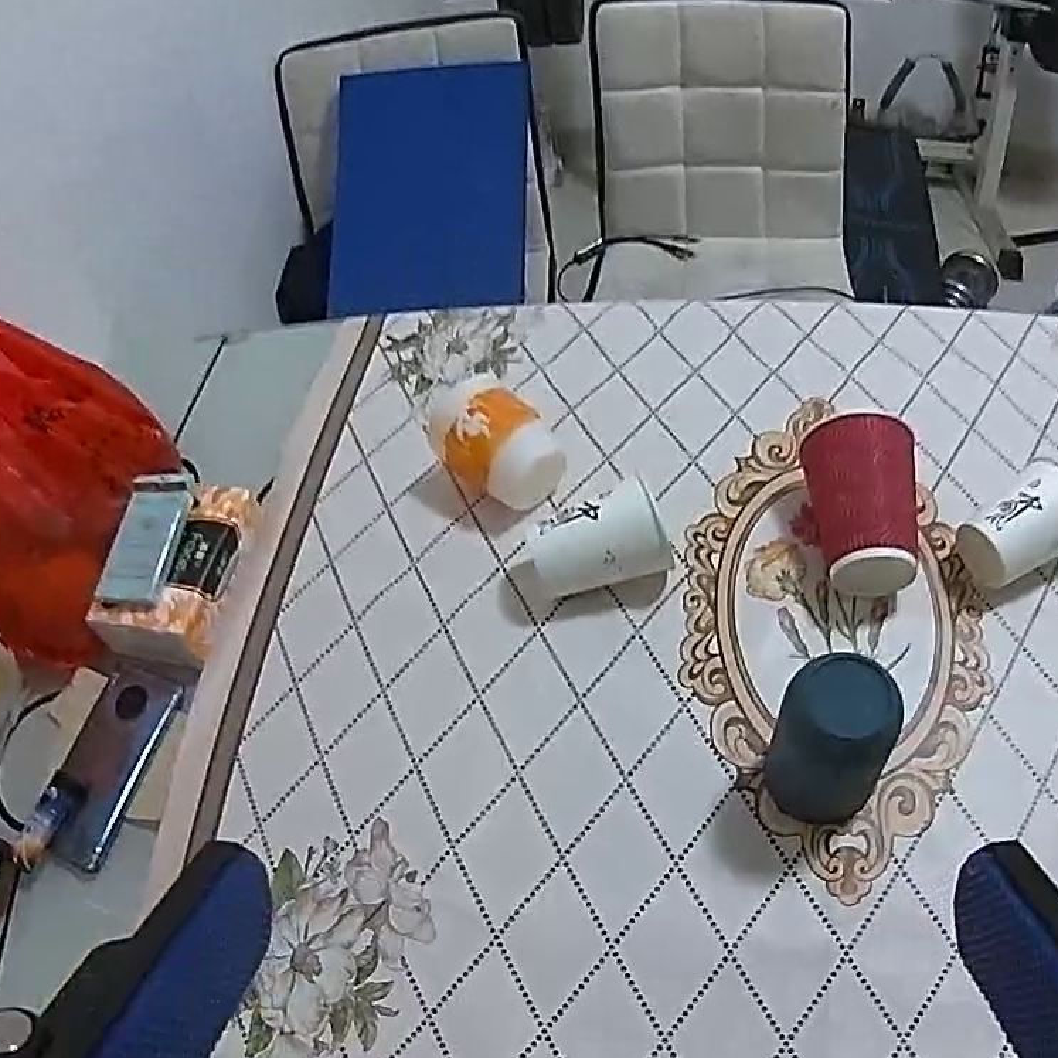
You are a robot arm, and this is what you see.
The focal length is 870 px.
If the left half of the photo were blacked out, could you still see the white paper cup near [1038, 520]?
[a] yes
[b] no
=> a
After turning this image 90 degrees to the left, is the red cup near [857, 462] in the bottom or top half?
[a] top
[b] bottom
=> a
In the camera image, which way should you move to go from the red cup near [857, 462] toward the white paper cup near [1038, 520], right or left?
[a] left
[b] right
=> b
